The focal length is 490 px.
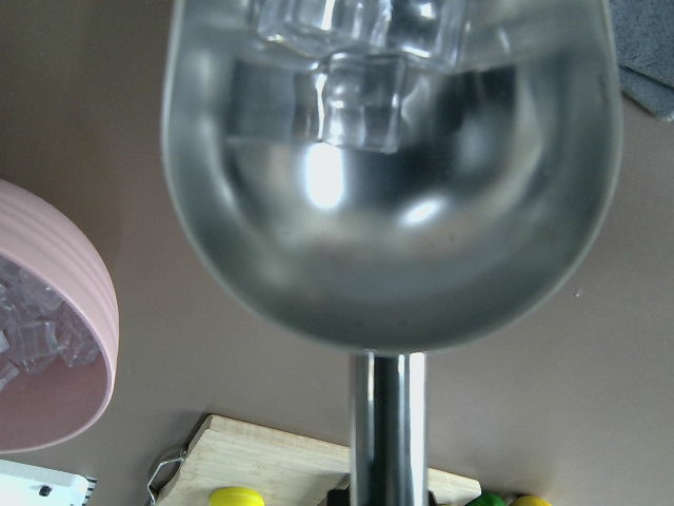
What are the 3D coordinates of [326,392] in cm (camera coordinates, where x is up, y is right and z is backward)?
(-13.1, -1.0, -45.3)

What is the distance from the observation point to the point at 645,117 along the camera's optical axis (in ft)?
0.987

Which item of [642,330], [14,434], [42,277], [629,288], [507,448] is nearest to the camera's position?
[42,277]

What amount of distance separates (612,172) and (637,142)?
0.074ft

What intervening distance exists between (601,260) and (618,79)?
142 mm

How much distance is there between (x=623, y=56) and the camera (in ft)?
0.897

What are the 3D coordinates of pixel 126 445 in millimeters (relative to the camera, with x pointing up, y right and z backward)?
(-195, -213, -489)

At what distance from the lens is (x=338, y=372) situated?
17.19 inches

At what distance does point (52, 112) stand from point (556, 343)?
0.417 m

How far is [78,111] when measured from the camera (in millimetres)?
280

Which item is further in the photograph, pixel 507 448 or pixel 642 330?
pixel 507 448

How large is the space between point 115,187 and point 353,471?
26.3 cm

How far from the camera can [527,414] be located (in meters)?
0.490

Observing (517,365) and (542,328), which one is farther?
(517,365)

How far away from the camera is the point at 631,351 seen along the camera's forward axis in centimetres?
43.8

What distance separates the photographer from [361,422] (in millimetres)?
114

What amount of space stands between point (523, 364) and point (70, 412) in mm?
368

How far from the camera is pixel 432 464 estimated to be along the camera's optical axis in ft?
1.772

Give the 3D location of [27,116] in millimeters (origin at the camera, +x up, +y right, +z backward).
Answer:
(78, -180, -281)

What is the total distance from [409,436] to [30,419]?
0.328 metres

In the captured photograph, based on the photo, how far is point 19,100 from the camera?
27.5cm

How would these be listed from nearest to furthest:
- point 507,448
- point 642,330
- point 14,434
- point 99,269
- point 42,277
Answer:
point 42,277 → point 99,269 → point 14,434 → point 642,330 → point 507,448
